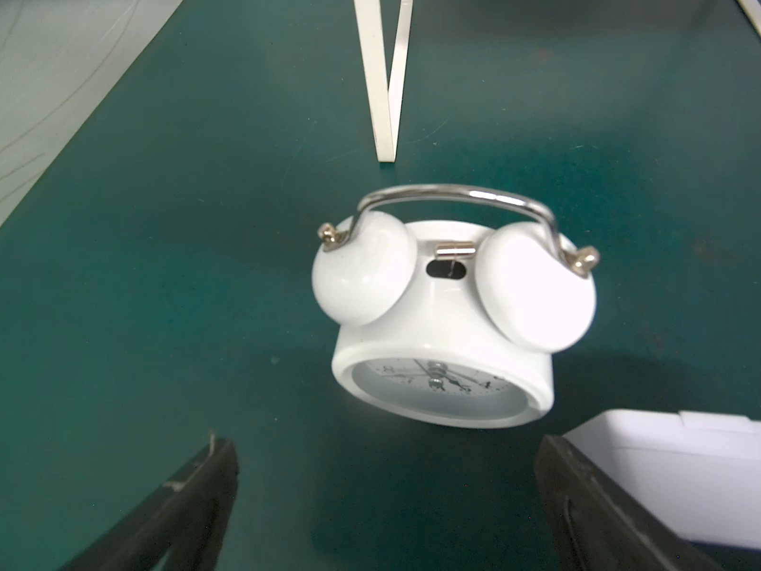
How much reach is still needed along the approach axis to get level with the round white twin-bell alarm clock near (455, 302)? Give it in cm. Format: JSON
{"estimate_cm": 2.6}
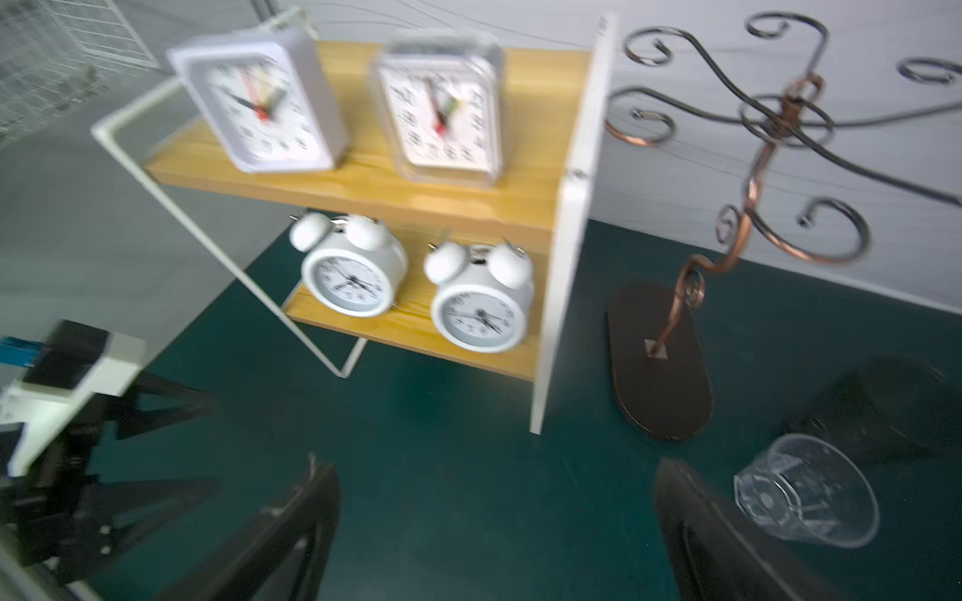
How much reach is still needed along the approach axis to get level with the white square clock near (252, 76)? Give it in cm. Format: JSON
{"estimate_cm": 13.4}
